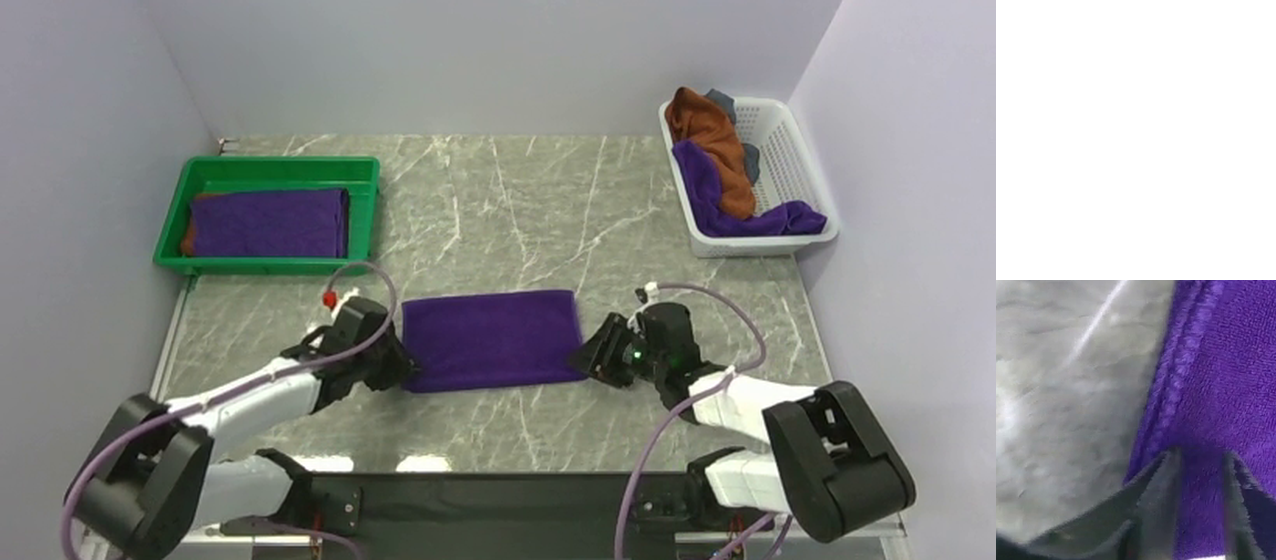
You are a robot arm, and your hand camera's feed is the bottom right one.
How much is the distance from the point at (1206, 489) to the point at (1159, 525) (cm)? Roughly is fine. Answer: 7 centimetres
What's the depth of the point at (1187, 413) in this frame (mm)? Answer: 145 millimetres
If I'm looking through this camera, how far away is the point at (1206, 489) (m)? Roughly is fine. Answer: 0.16 metres
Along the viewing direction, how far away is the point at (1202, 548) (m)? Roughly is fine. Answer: 0.18 metres
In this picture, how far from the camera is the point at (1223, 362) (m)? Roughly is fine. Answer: 0.14 metres
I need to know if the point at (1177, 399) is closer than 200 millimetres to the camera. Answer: yes
